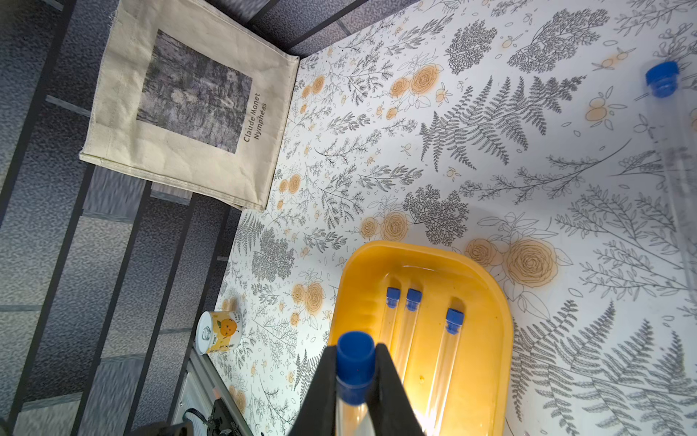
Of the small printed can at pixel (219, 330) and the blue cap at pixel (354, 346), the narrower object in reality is the blue cap.
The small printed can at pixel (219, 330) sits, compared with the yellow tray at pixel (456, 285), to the left in the photo.
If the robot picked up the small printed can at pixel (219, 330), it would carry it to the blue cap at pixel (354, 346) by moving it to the right in the frame.
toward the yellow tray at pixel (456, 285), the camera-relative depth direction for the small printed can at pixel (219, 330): closer
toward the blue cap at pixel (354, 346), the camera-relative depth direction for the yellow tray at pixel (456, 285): closer
